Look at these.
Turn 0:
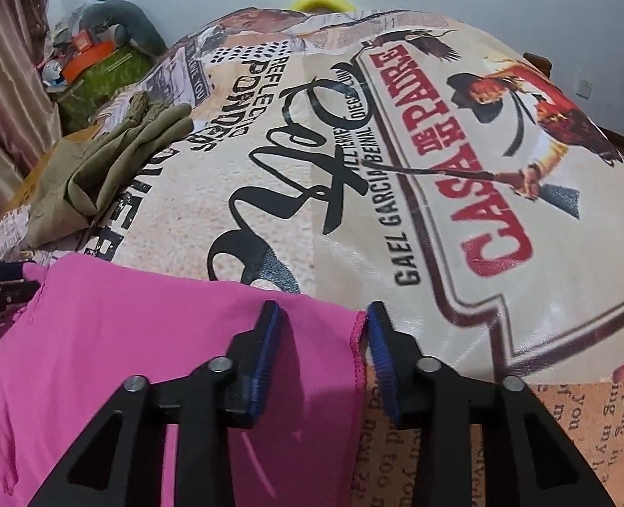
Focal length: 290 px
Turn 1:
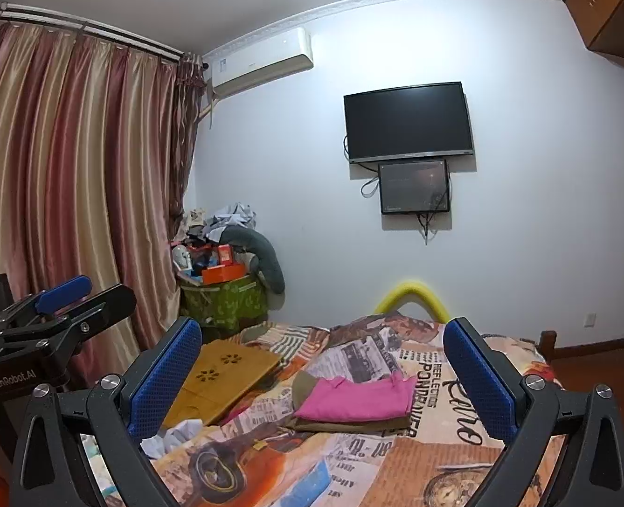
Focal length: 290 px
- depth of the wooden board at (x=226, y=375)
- 877 millimetres
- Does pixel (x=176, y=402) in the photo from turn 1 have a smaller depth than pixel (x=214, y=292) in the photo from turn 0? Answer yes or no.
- no
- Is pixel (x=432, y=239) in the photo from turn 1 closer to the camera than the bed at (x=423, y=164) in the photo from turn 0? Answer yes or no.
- no
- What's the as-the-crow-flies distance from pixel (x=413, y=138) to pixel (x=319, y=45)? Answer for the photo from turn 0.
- 230 millimetres
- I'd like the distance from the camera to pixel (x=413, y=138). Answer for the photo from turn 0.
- 189 millimetres
